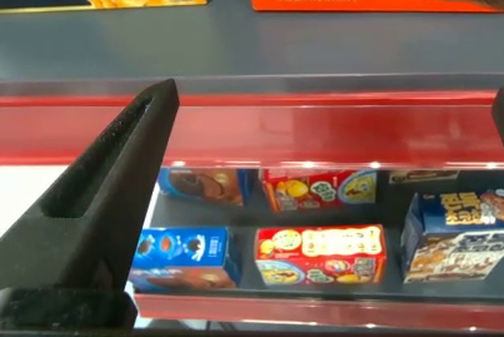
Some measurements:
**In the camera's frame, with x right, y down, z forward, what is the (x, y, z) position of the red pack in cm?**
(2.8, 15.0, 46.7)

